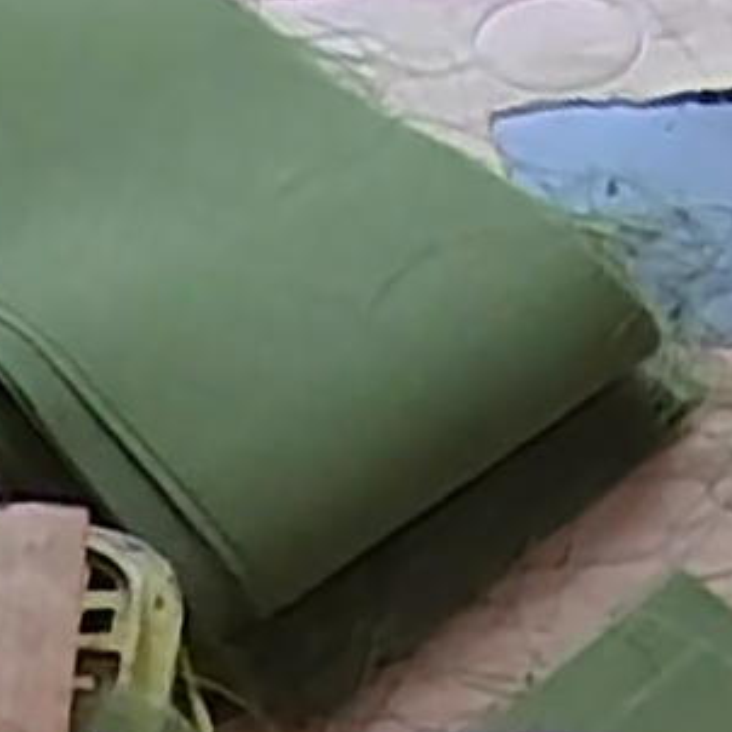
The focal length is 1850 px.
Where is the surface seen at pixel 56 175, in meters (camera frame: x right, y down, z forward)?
(-0.194, -0.119, 1.173)

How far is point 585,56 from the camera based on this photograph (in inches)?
51.93

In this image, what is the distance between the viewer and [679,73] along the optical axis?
4.289 ft

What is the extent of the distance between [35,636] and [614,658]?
44.0cm

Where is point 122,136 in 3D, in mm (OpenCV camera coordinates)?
(-153, -144, 1177)

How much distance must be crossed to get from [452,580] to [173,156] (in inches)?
13.00

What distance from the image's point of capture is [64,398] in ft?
3.269

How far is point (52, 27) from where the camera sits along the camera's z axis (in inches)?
48.60

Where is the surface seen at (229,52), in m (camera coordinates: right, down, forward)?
(-0.090, -0.207, 1.235)

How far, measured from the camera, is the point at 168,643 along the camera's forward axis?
638 mm

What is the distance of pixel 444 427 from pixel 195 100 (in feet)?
0.906

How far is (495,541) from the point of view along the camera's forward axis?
3.376 ft

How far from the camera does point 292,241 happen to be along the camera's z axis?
1.097m

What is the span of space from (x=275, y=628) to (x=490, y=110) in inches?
19.08

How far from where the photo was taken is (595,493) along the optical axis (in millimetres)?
1047

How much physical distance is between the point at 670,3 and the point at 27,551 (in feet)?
2.857

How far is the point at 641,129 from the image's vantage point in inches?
49.90
